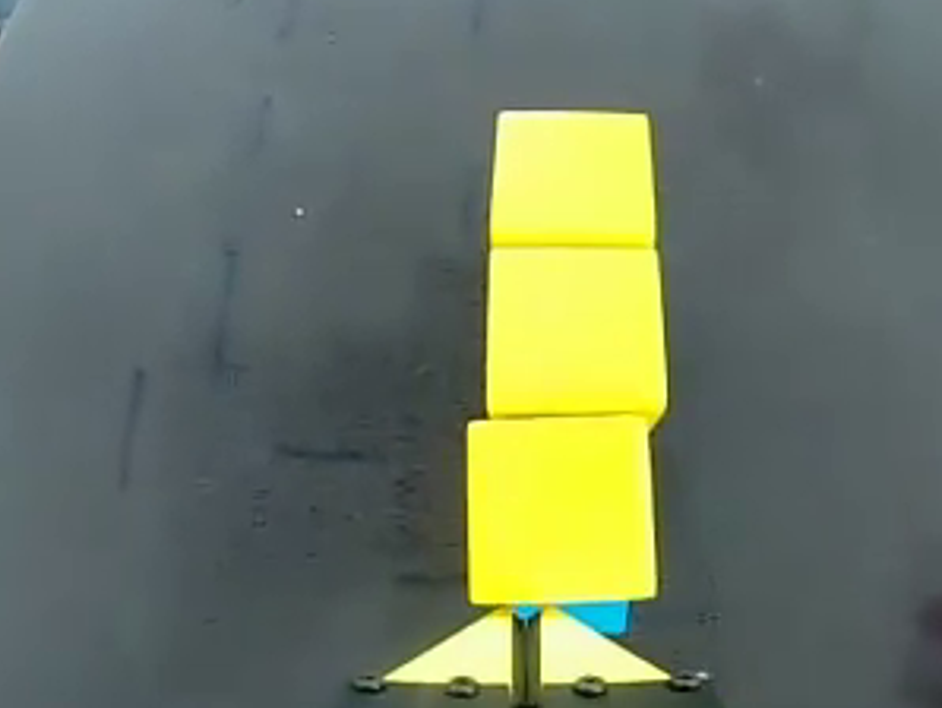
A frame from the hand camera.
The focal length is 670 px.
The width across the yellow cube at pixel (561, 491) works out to 3.0 centimeters.
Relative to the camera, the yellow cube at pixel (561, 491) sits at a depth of 10.7 centimeters.
